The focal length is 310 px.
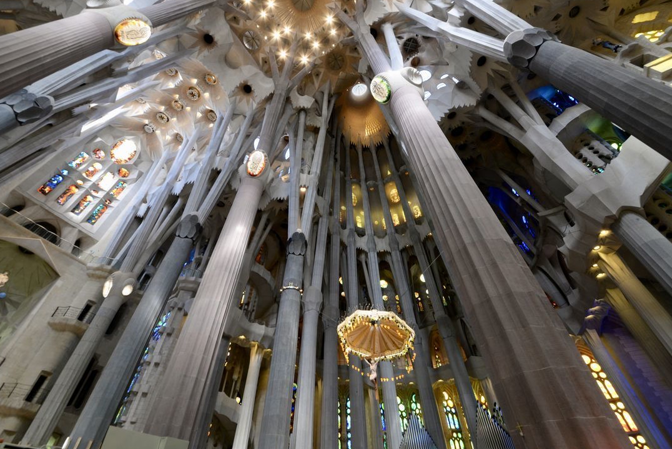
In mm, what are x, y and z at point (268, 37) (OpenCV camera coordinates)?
(-2971, -8131, 13158)

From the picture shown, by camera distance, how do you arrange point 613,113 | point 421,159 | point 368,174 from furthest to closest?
1. point 368,174
2. point 421,159
3. point 613,113

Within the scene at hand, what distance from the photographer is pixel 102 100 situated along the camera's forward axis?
420 inches

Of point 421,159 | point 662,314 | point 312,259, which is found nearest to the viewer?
point 421,159

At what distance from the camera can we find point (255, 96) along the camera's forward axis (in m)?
13.0

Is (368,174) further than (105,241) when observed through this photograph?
Yes

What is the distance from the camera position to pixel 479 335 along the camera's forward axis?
4202 mm

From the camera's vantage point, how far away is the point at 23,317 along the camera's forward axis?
1261cm

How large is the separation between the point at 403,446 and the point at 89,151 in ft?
67.6

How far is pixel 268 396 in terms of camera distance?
896cm

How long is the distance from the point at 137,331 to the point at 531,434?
10.7m

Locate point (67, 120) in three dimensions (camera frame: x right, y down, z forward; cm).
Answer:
(-949, -367, 1026)

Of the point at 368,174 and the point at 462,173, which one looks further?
the point at 368,174

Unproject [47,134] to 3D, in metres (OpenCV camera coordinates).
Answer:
(-10.43, -3.26, 10.48)

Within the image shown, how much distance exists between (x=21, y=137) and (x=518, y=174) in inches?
757

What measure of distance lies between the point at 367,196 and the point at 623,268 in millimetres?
11739

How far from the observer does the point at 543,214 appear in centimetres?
1118

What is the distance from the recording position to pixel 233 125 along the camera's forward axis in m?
13.5

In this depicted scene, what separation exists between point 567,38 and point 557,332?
12083 mm

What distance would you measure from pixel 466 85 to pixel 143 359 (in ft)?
54.9

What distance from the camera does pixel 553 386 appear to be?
3.46m

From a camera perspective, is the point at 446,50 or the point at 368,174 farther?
the point at 368,174

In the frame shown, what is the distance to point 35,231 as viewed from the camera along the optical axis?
45.1 feet
